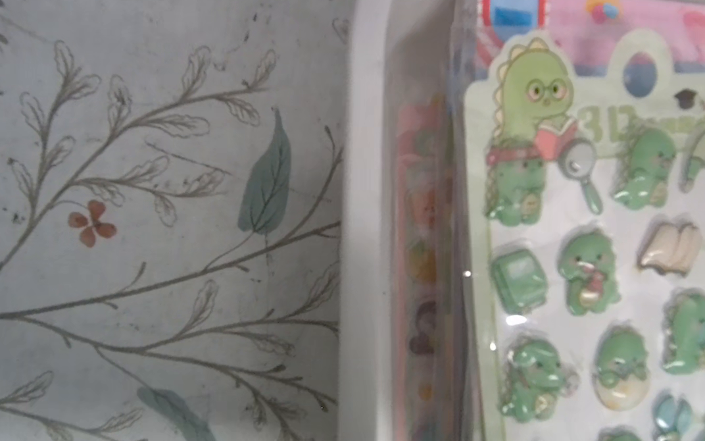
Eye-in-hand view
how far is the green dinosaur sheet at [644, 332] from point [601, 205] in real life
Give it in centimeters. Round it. 3 centimeters
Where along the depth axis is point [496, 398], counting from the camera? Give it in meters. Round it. 0.10 meters
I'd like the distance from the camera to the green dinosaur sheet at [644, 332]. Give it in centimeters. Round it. 11 centimeters
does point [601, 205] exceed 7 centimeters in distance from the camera yes
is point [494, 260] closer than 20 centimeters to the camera yes
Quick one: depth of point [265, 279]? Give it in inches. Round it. 5 inches
